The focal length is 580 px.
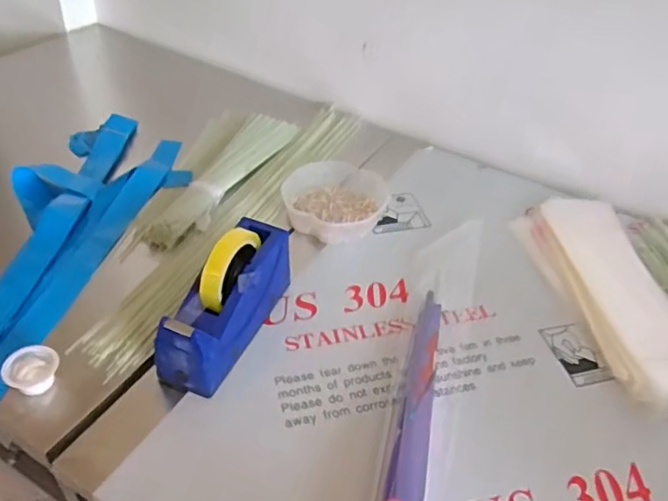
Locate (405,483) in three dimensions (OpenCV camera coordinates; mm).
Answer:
(68, 222, 556)

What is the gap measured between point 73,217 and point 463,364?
0.566m

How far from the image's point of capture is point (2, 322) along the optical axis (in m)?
0.682

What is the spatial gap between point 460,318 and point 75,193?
569mm

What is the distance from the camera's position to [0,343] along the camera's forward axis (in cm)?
66.6

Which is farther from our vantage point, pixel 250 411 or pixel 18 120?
pixel 18 120

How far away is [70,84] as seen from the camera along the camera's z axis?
4.458ft

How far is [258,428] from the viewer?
0.623 metres

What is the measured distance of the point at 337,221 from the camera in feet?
2.795

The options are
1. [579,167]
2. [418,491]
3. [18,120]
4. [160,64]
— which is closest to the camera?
[418,491]

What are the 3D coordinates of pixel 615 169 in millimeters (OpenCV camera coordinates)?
(463, -133, 964)

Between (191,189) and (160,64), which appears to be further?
(160,64)

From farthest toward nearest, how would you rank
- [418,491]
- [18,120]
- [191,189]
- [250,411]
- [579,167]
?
[18,120] > [579,167] > [191,189] > [250,411] > [418,491]

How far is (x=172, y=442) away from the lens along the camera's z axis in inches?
23.69

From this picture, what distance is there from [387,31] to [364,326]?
56.8 centimetres

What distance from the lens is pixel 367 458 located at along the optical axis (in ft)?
1.960

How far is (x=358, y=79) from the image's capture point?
1084mm

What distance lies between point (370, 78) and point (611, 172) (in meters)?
0.446

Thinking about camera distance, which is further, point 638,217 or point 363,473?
point 638,217

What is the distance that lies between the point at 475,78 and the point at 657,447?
2.164ft

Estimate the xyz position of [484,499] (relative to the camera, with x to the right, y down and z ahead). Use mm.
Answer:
(149, 247, 580)

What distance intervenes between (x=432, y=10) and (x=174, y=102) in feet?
2.788

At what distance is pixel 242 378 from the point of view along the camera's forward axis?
657 mm
